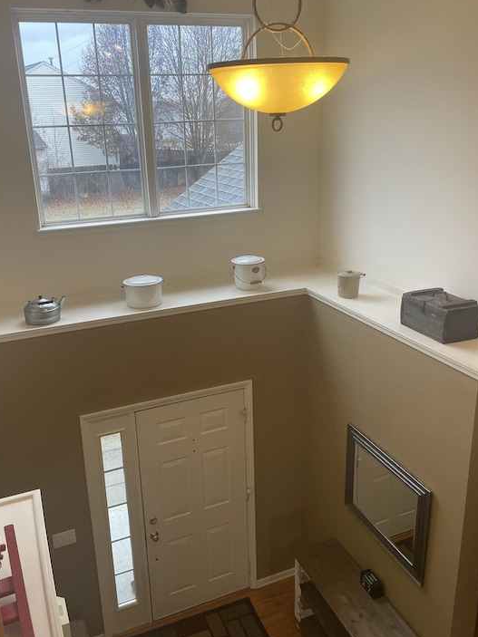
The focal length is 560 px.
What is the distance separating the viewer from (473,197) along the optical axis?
3156mm

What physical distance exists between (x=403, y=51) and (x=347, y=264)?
1.53 meters

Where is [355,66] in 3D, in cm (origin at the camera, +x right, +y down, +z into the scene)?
(81, -176, 391)

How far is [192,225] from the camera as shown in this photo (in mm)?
4231

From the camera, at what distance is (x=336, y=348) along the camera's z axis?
3.94 meters

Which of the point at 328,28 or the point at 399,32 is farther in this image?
the point at 328,28

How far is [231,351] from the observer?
409 centimetres

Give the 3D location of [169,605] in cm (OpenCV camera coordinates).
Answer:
(-55, 224, 445)

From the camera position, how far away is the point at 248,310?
13.3 feet

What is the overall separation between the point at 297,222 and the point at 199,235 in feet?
2.77

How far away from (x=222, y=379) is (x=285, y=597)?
1946mm

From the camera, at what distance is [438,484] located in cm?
314

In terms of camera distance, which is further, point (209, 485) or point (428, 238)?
point (209, 485)

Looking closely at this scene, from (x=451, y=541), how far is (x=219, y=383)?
70.6 inches

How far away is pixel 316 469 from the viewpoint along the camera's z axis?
4.50m

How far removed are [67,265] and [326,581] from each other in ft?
9.17

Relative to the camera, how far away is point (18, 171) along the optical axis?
144 inches

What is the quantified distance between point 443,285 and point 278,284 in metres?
1.23

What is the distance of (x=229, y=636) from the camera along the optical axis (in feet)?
14.1

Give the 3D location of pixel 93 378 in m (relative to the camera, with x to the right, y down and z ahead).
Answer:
(-0.97, 0.40, 3.74)

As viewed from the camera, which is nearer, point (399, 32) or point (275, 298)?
point (399, 32)
